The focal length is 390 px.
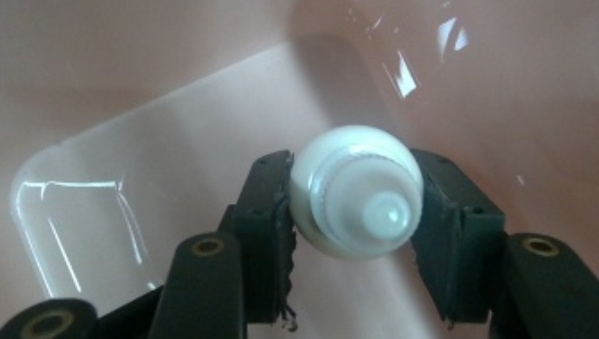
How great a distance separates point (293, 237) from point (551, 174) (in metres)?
0.118

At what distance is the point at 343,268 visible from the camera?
0.146m

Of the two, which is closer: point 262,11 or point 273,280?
point 273,280

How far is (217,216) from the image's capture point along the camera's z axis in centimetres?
14.7

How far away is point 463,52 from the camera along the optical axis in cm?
15.2

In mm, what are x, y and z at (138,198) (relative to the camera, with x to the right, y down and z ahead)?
(-59, 11, 147)

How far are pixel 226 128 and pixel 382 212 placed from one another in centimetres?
8.8

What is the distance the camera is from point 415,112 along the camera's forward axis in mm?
149

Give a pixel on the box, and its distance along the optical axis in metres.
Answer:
(160,115), 0.148 metres

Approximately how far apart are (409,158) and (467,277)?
1.11 inches

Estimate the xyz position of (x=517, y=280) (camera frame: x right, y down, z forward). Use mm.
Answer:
(35, 18, 62)

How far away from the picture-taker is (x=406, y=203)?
0.252 ft

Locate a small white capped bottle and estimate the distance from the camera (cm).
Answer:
(359, 189), 7.8 cm

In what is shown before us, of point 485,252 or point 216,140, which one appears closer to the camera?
point 485,252

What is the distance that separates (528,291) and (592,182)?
12.3 centimetres

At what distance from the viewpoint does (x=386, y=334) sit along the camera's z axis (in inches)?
5.69

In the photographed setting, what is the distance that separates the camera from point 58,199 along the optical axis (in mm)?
147

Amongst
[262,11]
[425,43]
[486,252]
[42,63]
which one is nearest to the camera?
[486,252]

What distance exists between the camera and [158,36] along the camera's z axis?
115 millimetres
